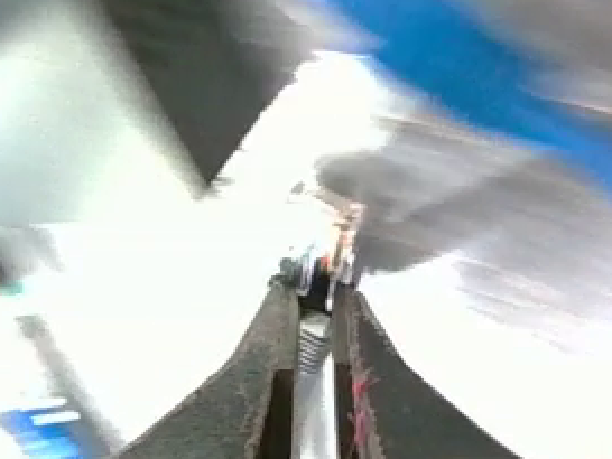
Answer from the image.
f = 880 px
Operator: Let me know the depth of the spot at pixel (366, 419). Measure in inches.
Robot: ~3.6in
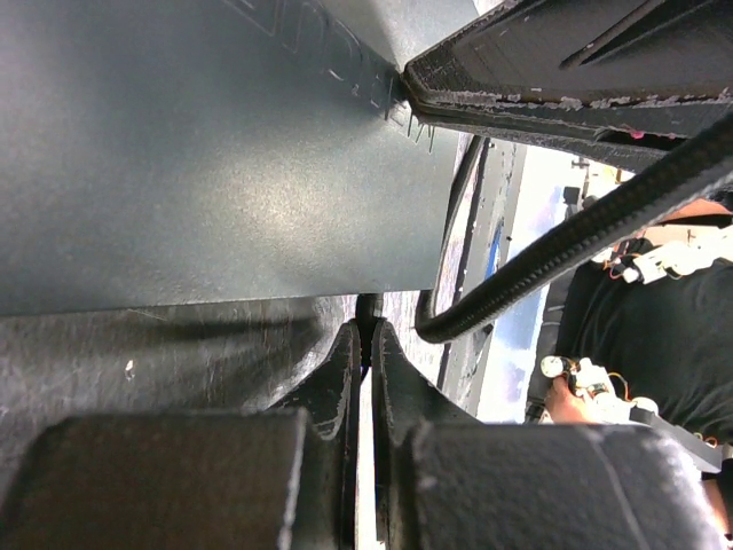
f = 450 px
Operator: Let me know the depth of the spot at pixel (250, 230). Measure in inches.
Robot: ~3.0in
